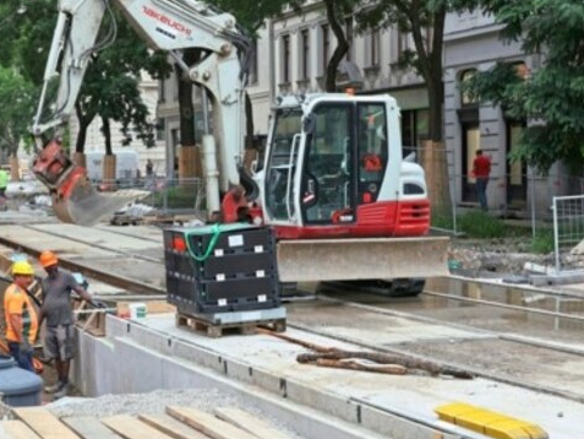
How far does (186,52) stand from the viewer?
20.2 meters

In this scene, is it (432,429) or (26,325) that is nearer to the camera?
(432,429)

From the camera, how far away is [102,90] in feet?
160

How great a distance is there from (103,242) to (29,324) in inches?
538

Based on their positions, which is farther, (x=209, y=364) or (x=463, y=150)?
(x=463, y=150)

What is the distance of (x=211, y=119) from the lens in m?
20.0

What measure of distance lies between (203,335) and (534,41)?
11.3 meters

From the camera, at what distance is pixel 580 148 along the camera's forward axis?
2216cm

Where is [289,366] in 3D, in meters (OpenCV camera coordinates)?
(-0.02, 1.35, 11.61)

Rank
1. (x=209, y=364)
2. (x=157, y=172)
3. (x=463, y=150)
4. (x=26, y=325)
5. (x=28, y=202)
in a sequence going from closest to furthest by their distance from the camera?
(x=209, y=364), (x=26, y=325), (x=463, y=150), (x=28, y=202), (x=157, y=172)

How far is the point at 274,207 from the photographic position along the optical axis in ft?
57.3

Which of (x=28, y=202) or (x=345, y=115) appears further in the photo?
(x=28, y=202)

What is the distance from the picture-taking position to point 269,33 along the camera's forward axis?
166 feet

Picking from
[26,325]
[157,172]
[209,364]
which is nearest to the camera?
[209,364]

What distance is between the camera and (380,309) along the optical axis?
53.8 ft

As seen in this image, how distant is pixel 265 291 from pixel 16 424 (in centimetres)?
447

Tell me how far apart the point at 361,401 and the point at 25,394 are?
12.5ft

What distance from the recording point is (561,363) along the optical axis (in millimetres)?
11912

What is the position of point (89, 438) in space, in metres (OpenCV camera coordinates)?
(-1.53, 1.66, 9.48)

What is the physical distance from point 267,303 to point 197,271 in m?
0.87

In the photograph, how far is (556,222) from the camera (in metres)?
19.7

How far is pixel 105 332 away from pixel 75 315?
0.66m

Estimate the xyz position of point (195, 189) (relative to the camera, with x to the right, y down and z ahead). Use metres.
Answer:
(-2.99, -0.93, 38.85)
